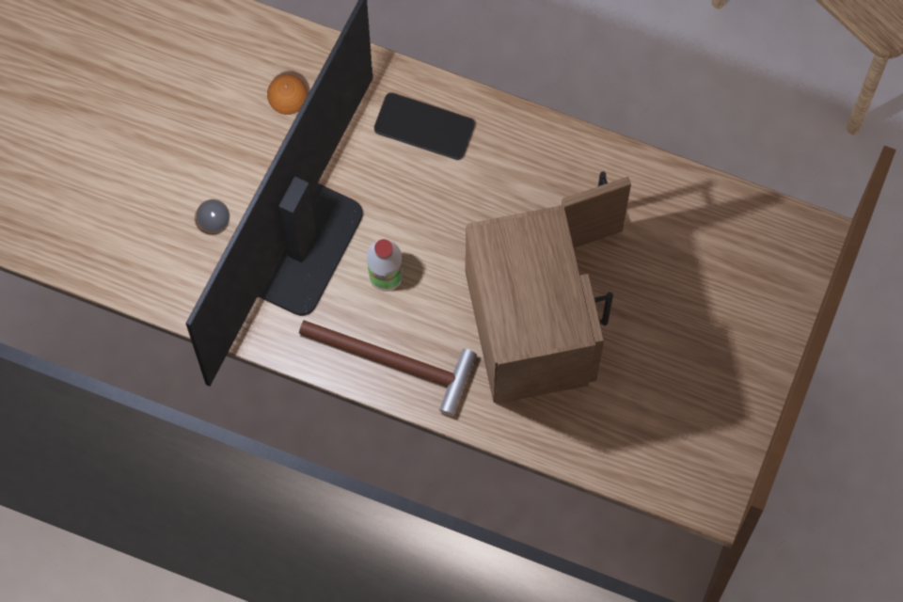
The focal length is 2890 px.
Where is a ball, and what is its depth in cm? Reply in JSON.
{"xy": [213, 215], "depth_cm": 477.3}
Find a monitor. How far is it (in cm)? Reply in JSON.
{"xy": [283, 213], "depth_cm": 457.0}
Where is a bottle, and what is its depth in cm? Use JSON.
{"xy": [385, 265], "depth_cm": 467.9}
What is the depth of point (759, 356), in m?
4.76
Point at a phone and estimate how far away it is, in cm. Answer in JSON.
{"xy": [424, 126], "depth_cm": 486.6}
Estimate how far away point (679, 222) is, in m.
4.83
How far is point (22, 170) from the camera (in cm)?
485.4
